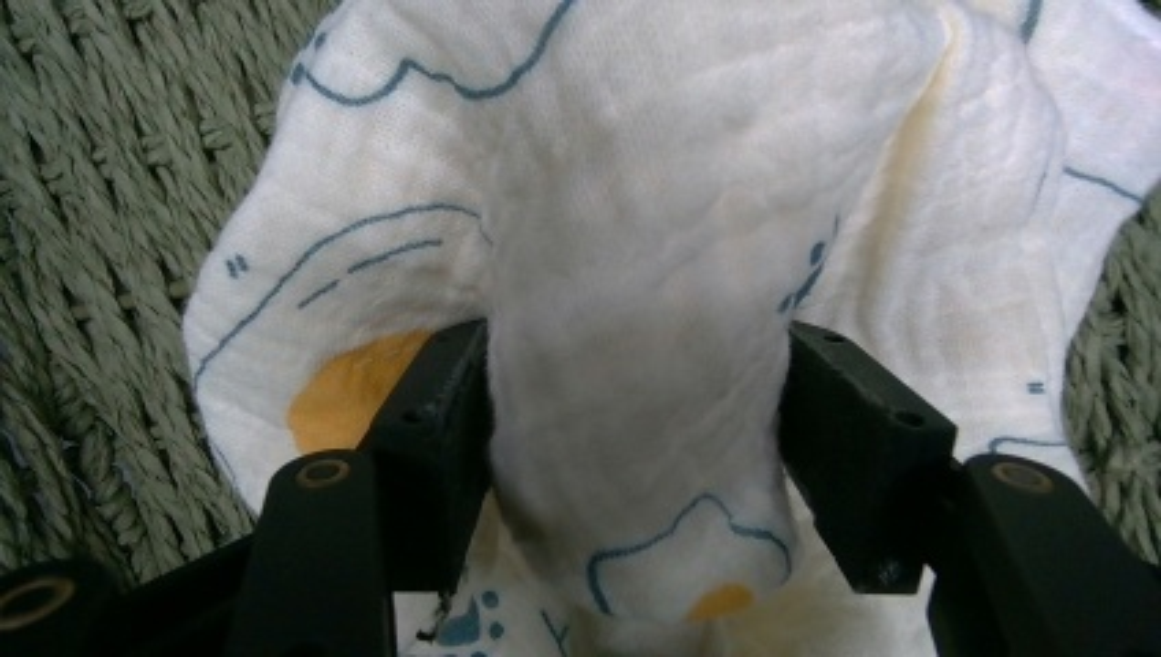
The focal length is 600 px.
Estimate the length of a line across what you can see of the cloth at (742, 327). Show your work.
True size ≈ 13.5 cm
Opposite edges: (187, 327), (1074, 327)
Size in pixels = 1074 − 187 = 887 px
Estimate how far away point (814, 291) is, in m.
0.09
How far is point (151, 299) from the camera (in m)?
0.11
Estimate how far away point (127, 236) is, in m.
0.11
